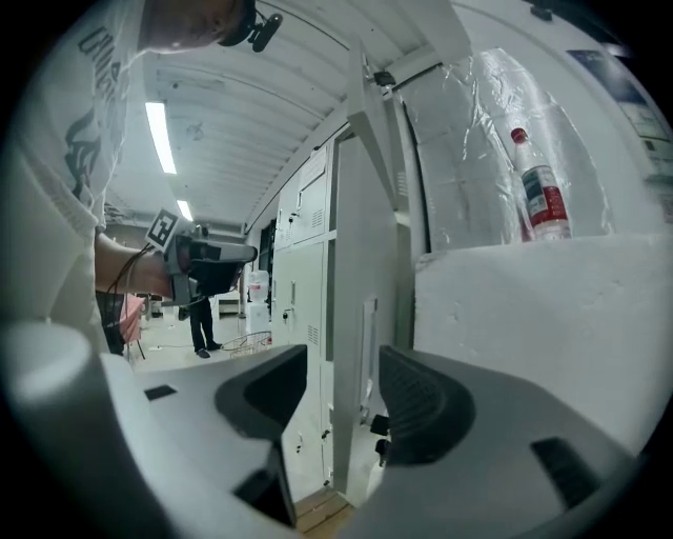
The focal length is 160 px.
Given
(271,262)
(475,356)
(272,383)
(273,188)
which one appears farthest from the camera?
(271,262)

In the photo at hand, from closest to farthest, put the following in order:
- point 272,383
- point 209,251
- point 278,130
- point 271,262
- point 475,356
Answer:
point 272,383 < point 475,356 < point 209,251 < point 278,130 < point 271,262

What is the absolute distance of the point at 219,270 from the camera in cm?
22.7

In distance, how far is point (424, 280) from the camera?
0.772ft

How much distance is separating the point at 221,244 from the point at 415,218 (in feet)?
1.27

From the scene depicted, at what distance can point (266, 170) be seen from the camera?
7.129 ft

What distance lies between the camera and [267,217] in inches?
137.04

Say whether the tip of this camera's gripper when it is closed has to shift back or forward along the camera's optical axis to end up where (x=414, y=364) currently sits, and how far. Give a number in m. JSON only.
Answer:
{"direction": "back", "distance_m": 0.040}

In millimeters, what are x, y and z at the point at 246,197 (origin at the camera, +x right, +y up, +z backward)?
(-2079, 1509, -2957)

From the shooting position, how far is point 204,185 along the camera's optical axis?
2.27m

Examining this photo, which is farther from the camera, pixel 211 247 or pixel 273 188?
pixel 273 188

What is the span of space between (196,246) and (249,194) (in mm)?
3474

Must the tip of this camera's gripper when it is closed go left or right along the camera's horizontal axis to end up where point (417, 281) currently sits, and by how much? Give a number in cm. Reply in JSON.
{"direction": "right", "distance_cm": 12.8}

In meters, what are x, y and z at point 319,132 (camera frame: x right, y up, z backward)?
(-0.267, 1.521, -1.458)

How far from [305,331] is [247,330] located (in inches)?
80.97

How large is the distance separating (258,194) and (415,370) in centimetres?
367.3

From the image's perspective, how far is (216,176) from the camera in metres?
2.08

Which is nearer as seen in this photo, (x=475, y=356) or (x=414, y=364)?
(x=414, y=364)

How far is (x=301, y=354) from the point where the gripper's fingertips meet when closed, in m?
0.02

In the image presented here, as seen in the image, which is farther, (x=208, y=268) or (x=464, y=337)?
(x=208, y=268)

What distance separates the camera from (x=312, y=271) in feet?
1.97

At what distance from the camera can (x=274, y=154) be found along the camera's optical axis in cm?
184.1

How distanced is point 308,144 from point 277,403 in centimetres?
225.2

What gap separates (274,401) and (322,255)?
511 mm

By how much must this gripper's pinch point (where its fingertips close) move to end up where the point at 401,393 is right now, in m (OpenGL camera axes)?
(0.039, -0.016, 0.035)

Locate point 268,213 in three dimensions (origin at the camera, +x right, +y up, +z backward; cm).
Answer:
(-165.3, 120.5, -324.6)

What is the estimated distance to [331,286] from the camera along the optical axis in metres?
0.52
